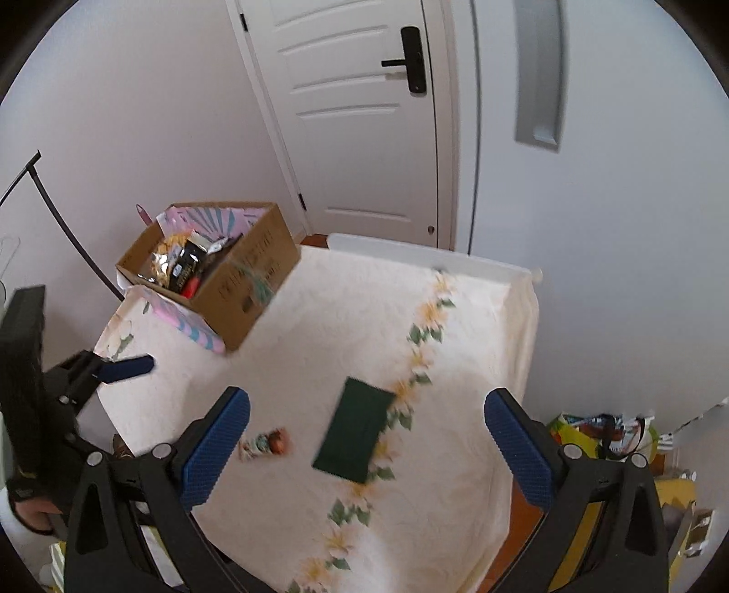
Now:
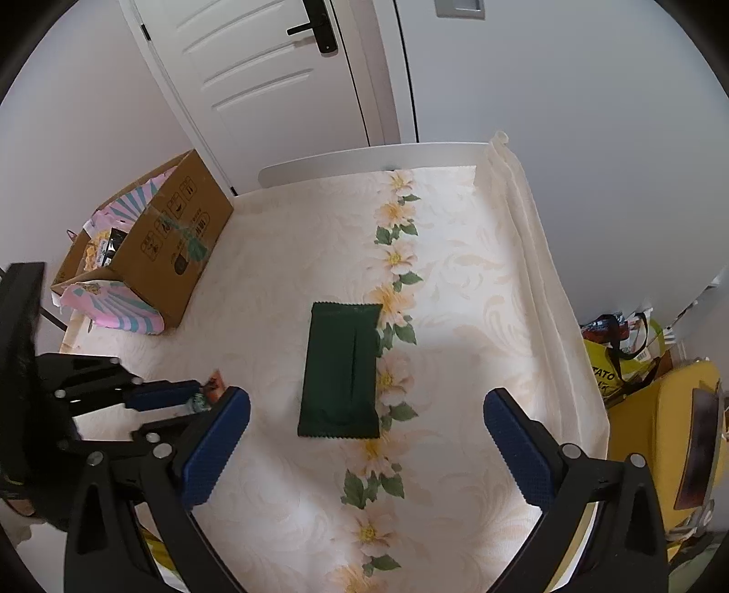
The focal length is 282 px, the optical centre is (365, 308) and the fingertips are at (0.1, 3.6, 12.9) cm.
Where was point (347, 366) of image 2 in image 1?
[358, 432]
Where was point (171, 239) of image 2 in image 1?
[244, 284]
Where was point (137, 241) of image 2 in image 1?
[216, 284]
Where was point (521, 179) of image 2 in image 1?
[533, 325]
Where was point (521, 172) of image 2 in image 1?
[536, 319]
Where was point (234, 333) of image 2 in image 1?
[283, 379]
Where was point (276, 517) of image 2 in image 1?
[279, 517]
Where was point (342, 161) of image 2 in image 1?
[401, 252]
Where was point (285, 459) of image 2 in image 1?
[298, 480]
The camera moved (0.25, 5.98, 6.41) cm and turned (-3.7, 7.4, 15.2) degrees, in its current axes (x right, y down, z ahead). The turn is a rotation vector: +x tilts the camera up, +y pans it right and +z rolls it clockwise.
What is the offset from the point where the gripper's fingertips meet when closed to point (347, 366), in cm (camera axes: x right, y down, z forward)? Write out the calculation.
Match in image 1: (358, 432)
Lens distortion: too large to triangulate
Estimated depth: about 17.3 cm
Right of the camera = (x - centre x) * depth / focal length = (347 - 365) * 17.3 / 282 = -1.1 cm
Down from the camera = (y - centre y) * depth / focal length = (366 - 308) * 17.3 / 282 = 3.6 cm
From the fingertips = (right, down, depth) - fingertips = (-1.1, 3.6, 17.3) - (0.1, 3.6, 12.9) = (-1.2, 0.0, 4.4) cm
Is that point where the fingertips would close? no
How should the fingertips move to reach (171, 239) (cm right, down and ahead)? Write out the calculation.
Match in image 1: (244, 284)
Lens distortion: too large to triangulate
Estimated depth: about 20.8 cm
Right of the camera: about -17.9 cm
Down from the camera: about -6.3 cm
From the fingertips = (right, down, depth) - fingertips = (-17.9, -6.3, 20.8) - (0.1, 3.6, 12.9) = (-18.0, -9.9, 7.9) cm
Is that point where the fingertips would close? no
